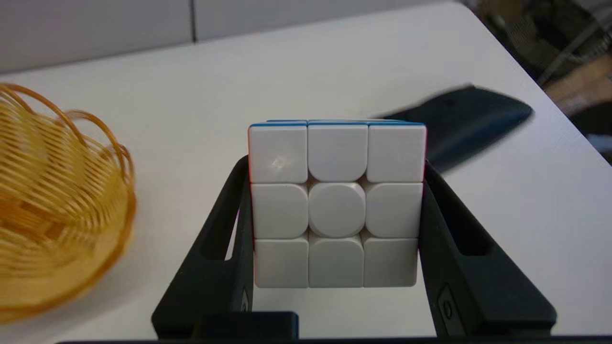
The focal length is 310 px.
| the point at (289, 19) range from camera (m) | 0.325 |
| measured depth of the point at (144, 155) (m) | 0.229 |
| point-to-point distance the point at (144, 155)–the point at (27, 187) (m) | 0.069 |
| measured distance the point at (289, 19) to the point at (581, 229) (m) | 0.366 |
| dist the point at (37, 156) to the point at (404, 255) (m) | 0.217 |
| the point at (423, 292) depth estimate (m) | 0.237 |
